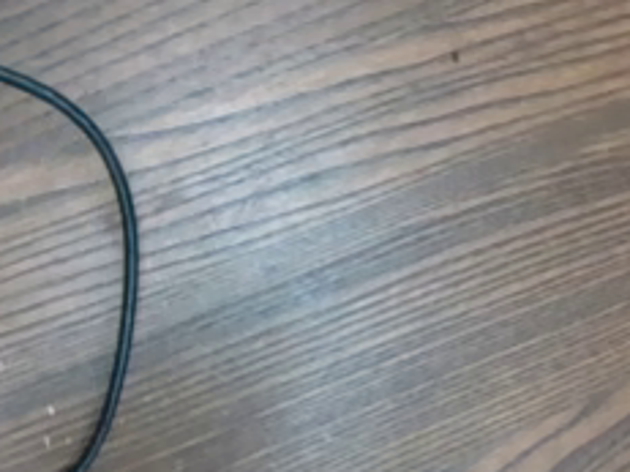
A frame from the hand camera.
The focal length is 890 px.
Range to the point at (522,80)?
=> 14.2 in
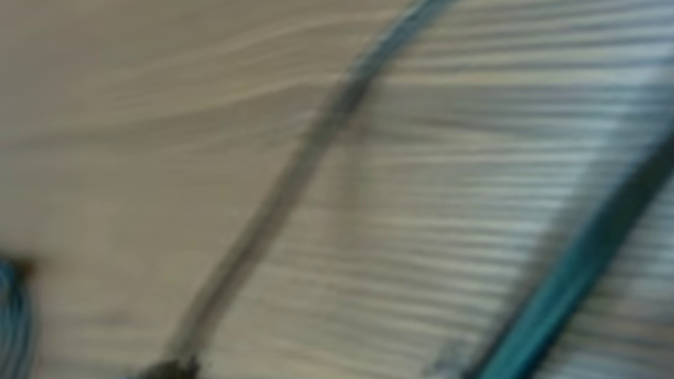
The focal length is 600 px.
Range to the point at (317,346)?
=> 8.2 in
